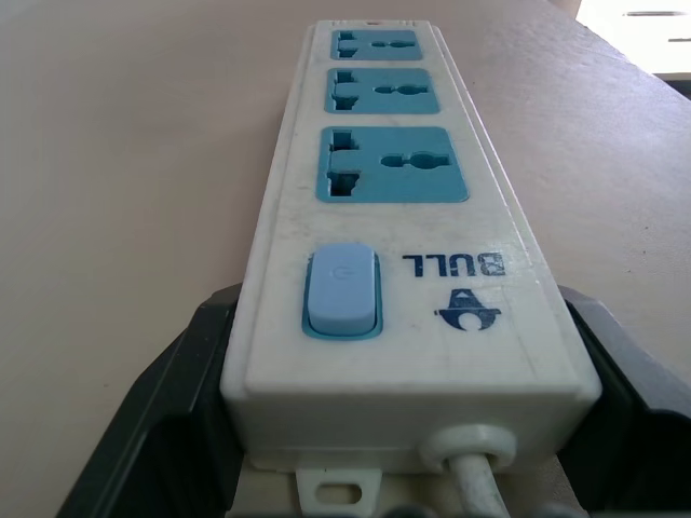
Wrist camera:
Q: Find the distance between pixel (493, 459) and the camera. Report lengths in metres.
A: ~0.069 m
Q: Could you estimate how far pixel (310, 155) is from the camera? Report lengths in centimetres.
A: ~10.5 cm
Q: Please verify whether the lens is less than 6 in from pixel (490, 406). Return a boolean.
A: True
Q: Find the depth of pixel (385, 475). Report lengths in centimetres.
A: ~8.1 cm
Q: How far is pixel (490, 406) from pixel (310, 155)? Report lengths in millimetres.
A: ~70 mm
